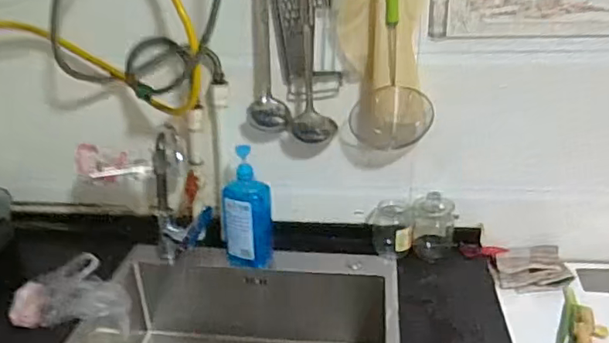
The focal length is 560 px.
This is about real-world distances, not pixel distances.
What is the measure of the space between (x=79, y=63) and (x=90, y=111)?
0.18 metres

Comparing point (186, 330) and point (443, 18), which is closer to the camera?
point (443, 18)

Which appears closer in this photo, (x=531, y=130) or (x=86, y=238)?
(x=531, y=130)

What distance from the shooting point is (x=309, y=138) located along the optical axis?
1.17 m

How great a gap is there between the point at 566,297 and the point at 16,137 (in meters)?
1.27

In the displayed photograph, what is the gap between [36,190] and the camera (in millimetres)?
1336

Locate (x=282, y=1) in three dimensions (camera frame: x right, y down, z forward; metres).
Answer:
(-0.042, -0.323, 1.066)

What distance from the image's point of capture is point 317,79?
1.17 meters

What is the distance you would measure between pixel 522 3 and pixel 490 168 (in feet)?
1.19

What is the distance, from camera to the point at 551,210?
125.1 cm

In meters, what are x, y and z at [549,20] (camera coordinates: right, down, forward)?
(0.464, -0.285, 1.061)

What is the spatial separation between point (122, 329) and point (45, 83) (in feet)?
1.87

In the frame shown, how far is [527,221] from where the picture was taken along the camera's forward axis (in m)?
1.27

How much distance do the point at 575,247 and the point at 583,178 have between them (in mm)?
163

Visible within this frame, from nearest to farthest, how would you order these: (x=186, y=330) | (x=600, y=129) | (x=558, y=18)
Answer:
(x=558, y=18) → (x=600, y=129) → (x=186, y=330)

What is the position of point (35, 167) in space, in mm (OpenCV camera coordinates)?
(-643, -9, 1319)

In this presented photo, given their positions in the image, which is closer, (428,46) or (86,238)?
(428,46)

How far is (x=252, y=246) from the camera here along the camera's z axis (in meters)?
1.16

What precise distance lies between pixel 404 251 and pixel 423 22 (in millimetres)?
481

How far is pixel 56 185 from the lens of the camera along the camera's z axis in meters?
1.33

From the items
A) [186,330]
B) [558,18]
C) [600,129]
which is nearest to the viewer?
[558,18]

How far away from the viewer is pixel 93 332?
1009 millimetres

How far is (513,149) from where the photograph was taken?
1.22 meters
